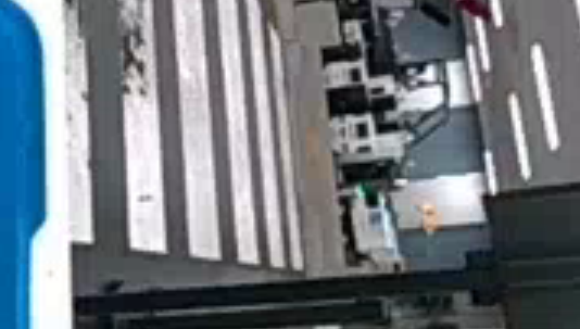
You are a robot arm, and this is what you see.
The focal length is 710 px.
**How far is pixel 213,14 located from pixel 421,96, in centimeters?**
342.9 centimeters

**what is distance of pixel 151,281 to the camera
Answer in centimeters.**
282.9 centimeters

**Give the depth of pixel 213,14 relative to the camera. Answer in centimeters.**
449.0 centimeters

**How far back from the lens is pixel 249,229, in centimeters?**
468.4 centimeters

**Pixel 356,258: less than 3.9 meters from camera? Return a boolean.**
False

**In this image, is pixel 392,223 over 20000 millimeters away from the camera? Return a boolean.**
False

